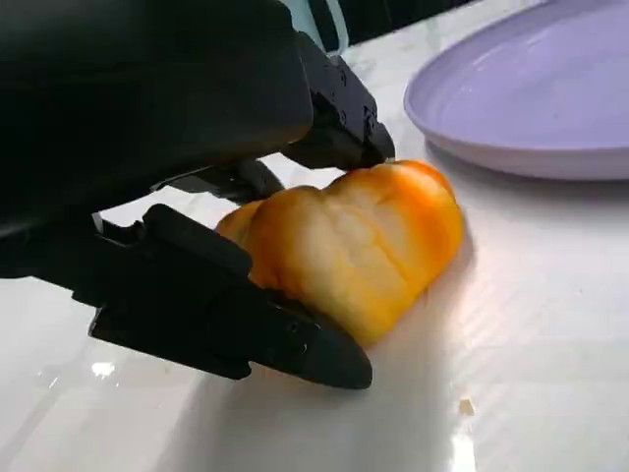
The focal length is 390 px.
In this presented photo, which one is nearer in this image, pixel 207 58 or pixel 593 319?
pixel 207 58

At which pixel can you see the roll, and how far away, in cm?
(354, 237), 12.3 cm

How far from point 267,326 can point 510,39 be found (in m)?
0.264

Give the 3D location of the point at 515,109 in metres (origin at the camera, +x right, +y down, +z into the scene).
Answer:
(0.104, -0.069, 0.205)

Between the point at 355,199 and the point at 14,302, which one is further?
the point at 14,302

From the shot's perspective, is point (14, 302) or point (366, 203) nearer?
point (366, 203)

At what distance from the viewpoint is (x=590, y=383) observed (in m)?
0.097

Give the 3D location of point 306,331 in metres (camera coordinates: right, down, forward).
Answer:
(-0.004, 0.025, 0.101)

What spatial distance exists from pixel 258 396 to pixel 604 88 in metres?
0.214

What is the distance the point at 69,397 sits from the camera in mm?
177

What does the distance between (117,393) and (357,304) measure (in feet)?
0.391

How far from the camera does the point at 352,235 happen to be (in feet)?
0.405

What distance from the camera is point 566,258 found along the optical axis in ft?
0.413

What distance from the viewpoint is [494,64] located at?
24.9 cm

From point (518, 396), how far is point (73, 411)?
0.587 feet

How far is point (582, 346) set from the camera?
0.104 m

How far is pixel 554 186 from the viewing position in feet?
0.500

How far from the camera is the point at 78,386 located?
0.590 ft
